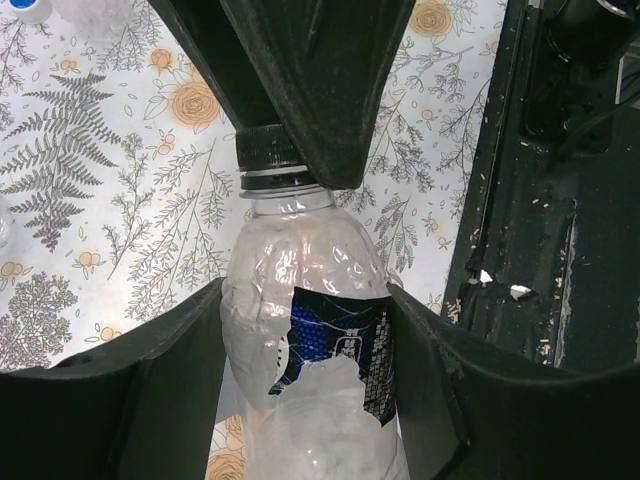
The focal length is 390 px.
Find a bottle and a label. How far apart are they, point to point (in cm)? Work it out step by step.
Bottle: pixel (305, 309), depth ~ 10.3 cm
Label: pixel (332, 325), depth ~ 10.4 cm
Difference in the image plane ~ 0.8 cm
Depth difference = 10.4 - 10.3 = 0.1 cm
Distance = sqrt(difference in the image plane**2 + depth difference**2) = sqrt(0.8**2 + 0.1**2) = 0.8 cm
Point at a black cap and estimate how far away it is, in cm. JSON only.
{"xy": [265, 147], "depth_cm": 10.9}
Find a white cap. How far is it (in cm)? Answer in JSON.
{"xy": [36, 15], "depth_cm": 34.5}
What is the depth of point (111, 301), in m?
0.291
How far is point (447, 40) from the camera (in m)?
0.343
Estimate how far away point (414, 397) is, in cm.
10.7
